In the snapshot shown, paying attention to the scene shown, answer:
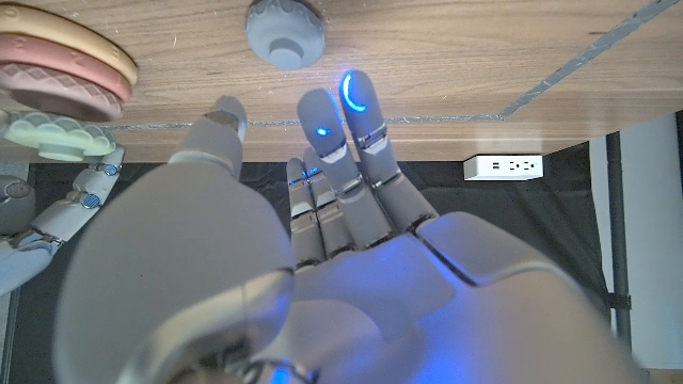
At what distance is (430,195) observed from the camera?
0.603m

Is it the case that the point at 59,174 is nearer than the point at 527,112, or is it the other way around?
the point at 527,112

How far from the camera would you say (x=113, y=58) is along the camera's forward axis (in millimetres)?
206

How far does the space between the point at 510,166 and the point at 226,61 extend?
1.888 ft

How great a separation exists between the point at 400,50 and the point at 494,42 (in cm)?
7.6

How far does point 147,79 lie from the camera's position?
0.262 m

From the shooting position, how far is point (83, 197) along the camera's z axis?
0.216 m

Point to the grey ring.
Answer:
[285,30]

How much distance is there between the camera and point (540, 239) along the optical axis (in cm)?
54.5

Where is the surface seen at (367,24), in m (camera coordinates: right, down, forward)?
(0.024, -0.123, 0.184)

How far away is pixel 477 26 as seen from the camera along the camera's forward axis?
0.184 metres

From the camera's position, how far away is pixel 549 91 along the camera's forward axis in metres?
0.271

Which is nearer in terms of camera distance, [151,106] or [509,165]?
[151,106]

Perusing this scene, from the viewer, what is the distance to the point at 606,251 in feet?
1.599

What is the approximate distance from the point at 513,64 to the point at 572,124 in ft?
0.755

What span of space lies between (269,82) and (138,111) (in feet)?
0.728

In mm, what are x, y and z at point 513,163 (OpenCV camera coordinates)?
(390, -68, 523)

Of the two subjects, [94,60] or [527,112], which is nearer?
[94,60]
